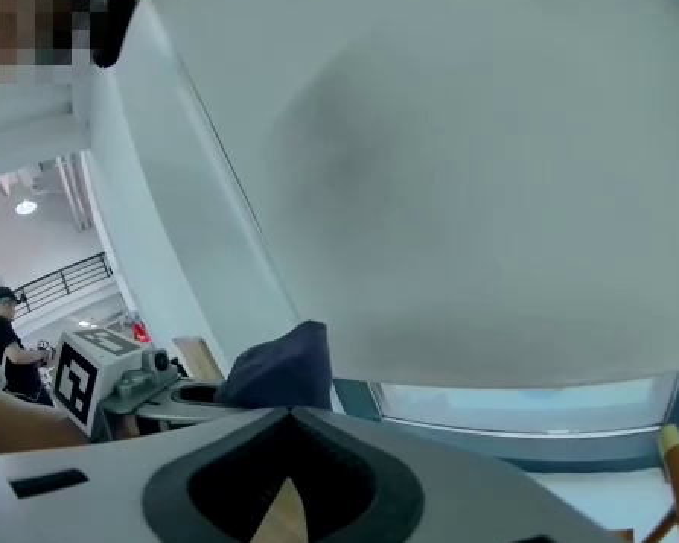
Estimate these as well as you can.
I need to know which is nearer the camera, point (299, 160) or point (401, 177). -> point (401, 177)
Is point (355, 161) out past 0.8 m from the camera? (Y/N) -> N
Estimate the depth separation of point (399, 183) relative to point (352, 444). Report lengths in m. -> 0.283
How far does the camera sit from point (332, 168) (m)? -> 0.405
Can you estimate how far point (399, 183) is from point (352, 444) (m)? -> 0.354
